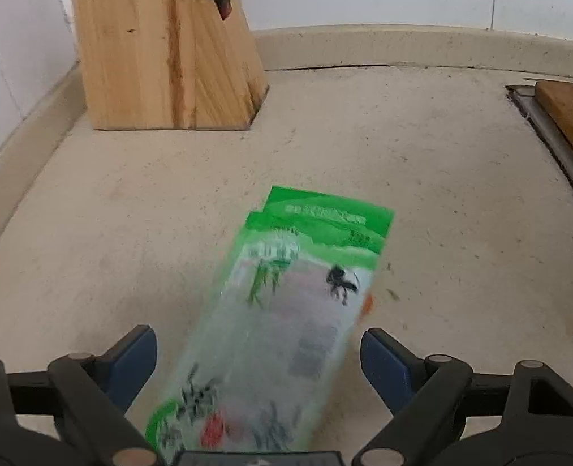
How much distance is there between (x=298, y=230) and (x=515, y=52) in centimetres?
34.6

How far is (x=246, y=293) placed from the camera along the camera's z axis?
189 mm

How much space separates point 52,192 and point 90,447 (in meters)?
0.30

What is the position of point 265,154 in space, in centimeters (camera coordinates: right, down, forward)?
(-1.6, -5.8, 30.9)

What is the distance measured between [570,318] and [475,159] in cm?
13.9

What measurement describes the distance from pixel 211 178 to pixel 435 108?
0.20 meters

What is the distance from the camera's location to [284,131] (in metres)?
0.33

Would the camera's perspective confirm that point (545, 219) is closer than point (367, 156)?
Yes

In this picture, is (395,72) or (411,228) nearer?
(411,228)

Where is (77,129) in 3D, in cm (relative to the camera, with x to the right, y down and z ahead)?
(-20.3, -10.2, 36.9)

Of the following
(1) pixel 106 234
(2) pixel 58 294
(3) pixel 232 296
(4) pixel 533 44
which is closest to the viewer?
(3) pixel 232 296

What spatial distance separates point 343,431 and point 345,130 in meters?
0.23

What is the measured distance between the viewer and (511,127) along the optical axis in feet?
1.02

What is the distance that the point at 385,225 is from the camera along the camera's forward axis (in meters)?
0.20

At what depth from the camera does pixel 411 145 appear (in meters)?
0.30

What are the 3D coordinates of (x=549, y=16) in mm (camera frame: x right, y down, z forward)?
(288, -231, 344)

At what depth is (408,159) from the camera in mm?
291

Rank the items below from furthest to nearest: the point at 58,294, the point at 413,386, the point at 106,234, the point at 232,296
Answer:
the point at 106,234, the point at 58,294, the point at 232,296, the point at 413,386

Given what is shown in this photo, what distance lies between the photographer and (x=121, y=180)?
0.30 metres

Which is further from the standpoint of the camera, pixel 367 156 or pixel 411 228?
pixel 367 156

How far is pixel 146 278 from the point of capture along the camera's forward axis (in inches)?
9.28

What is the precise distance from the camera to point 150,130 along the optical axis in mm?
350
